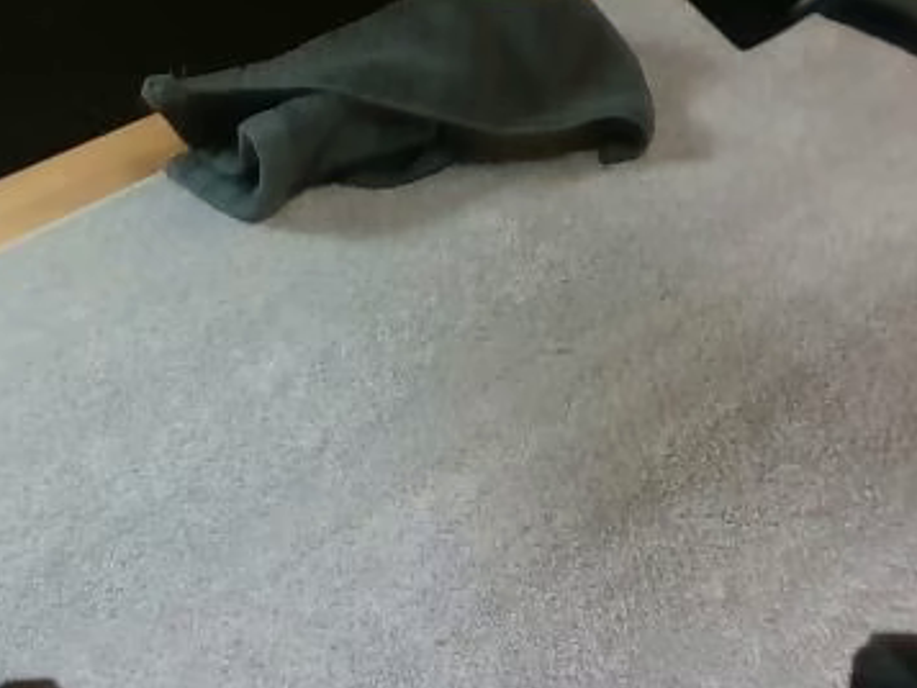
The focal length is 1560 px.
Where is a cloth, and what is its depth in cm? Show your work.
Pixel: (486, 70)
Opposite edges: (176, 127), (629, 51)
Size in pixels = sqrt((629 - 176)^2 + (127 - 51)^2) = 459 px
Physical size: about 22.5 cm
Depth = focal length * physical size / size in pixels = 1560 * 22.5 / 459 = 76.5 cm
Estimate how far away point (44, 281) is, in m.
0.69
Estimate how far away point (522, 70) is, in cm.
74.7
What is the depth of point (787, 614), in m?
0.53
